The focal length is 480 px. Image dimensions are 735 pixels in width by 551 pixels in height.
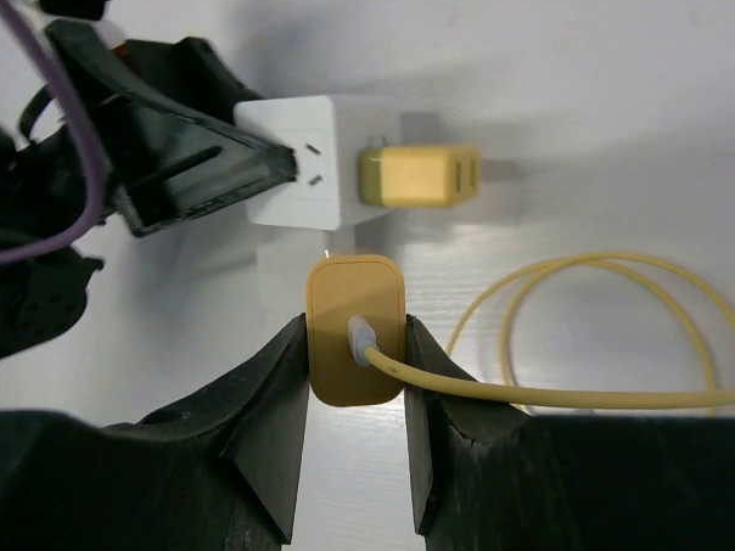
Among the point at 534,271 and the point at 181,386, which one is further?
the point at 181,386

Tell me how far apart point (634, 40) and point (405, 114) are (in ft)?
0.391

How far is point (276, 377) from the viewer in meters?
0.102

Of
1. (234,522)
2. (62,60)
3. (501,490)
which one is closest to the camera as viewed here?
(501,490)

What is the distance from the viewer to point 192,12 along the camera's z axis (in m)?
0.362

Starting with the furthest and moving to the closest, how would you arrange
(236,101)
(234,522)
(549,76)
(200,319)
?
(200,319), (236,101), (549,76), (234,522)

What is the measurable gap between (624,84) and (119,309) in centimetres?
40.6

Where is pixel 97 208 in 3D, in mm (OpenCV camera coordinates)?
(-137, -34, 243)

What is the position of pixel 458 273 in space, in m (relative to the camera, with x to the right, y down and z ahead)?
(0.050, -0.001, 0.263)

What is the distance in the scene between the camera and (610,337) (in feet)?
0.743

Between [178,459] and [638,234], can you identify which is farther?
[638,234]

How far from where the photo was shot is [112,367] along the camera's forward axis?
42.2 cm

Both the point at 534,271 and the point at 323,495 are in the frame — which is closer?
the point at 534,271

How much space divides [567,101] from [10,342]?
0.351 meters

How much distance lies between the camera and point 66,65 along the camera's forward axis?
213mm

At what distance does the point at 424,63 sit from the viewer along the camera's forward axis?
270 mm

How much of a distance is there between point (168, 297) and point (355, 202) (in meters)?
0.234

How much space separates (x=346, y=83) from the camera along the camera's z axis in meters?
0.296

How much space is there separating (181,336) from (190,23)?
24.1 centimetres

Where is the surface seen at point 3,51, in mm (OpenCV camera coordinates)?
(-387, -238, 507)

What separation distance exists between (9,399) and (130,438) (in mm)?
610

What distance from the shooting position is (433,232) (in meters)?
0.270

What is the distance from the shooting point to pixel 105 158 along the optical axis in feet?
0.735
